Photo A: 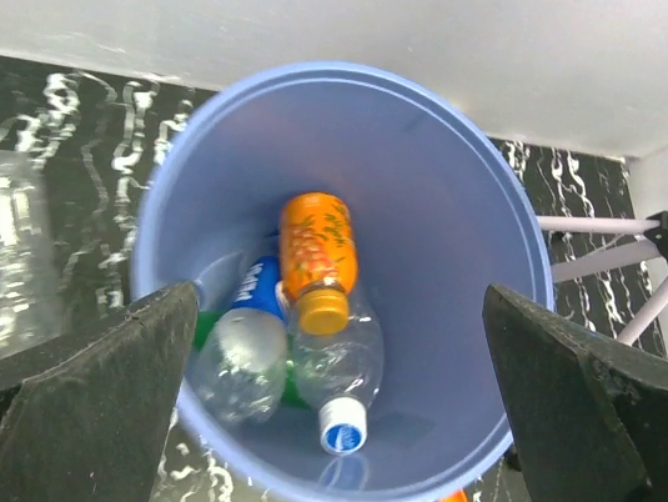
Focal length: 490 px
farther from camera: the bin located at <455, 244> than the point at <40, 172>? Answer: No.
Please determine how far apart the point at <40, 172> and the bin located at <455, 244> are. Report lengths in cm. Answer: ~38.9 centimetres
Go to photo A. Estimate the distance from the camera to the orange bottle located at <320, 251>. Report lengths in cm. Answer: About 39.2 centimetres from the camera.
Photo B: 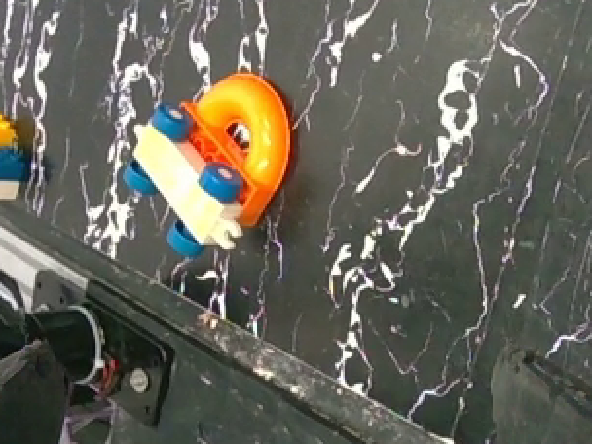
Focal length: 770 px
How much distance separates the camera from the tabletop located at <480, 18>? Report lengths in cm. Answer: I'd say 40.7 centimetres.
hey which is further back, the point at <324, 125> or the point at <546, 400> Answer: The point at <324, 125> is further.
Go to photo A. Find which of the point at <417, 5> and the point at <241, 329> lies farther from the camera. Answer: The point at <417, 5> is more distant.
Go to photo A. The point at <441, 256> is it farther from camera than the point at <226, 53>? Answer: No.
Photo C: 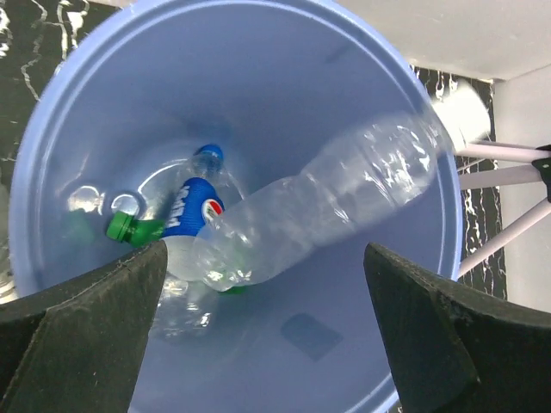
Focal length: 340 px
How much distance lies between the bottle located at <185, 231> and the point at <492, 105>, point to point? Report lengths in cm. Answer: Looks like 71.7 centimetres.
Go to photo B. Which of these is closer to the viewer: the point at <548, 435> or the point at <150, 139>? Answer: Closer: the point at <548, 435>
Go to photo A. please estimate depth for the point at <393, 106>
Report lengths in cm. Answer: Depth: 31.3 centimetres.
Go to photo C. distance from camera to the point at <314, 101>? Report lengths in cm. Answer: It's about 26.0 centimetres away.
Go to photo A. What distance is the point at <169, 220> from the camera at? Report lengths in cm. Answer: The depth is 26.3 centimetres.
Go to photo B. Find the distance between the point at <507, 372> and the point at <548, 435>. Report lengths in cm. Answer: About 2.5 centimetres.
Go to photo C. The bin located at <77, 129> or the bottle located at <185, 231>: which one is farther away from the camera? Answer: The bottle is the more distant one.
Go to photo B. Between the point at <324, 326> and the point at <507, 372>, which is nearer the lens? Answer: The point at <507, 372> is in front.
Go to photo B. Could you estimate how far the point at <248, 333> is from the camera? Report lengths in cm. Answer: Close to 52.6 centimetres.
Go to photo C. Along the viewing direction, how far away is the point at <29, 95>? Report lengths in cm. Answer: It's 35.5 centimetres away.
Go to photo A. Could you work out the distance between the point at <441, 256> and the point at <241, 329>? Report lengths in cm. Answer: Estimated: 16.1 centimetres.
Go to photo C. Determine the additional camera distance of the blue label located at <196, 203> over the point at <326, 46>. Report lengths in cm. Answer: 9.7 centimetres.
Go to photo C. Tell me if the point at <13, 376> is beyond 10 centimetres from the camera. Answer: No.
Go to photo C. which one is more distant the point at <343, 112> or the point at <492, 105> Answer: It's the point at <492, 105>.
